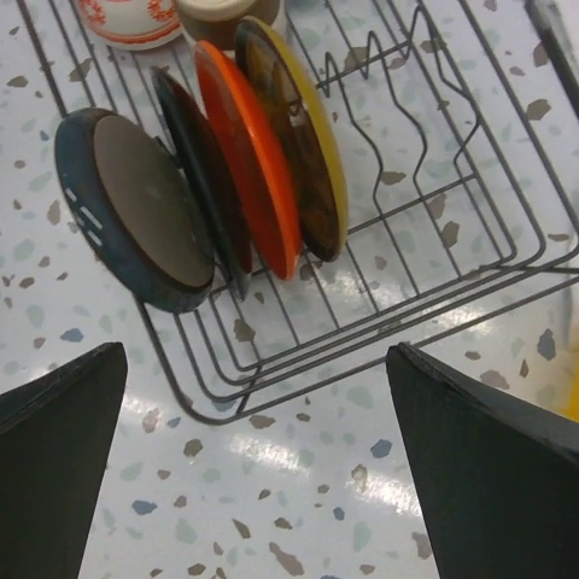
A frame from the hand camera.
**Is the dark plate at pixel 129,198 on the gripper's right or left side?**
Compared with the jaws, the dark plate at pixel 129,198 is off to the left.

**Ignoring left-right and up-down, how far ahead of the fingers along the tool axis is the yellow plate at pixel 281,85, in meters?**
The yellow plate at pixel 281,85 lies ahead of the gripper tips, along the gripper axis, by 0.150 meters.

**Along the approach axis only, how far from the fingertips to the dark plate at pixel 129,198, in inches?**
Along the tool axis, the dark plate at pixel 129,198 sits beyond the tool tip by 5.0 inches.

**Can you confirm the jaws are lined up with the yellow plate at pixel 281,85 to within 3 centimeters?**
yes

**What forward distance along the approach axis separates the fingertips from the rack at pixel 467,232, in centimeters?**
The approach-axis offset between the TCP and the rack at pixel 467,232 is 17.7 centimeters.

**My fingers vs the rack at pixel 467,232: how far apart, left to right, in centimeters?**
The side offset from the fingertips to the rack at pixel 467,232 works out to 15.5 centimeters right.

